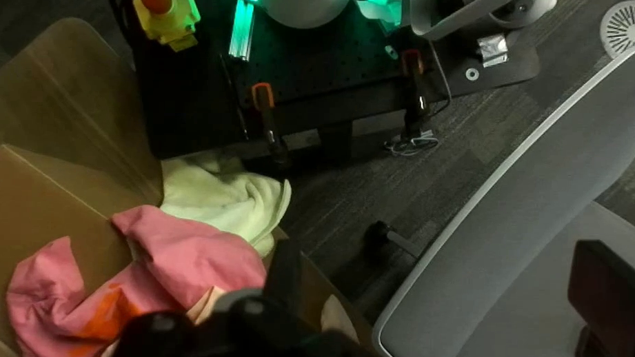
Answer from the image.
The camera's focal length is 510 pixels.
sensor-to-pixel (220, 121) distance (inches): 30.1
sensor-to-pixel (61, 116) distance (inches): 34.9
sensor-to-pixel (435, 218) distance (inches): 60.7
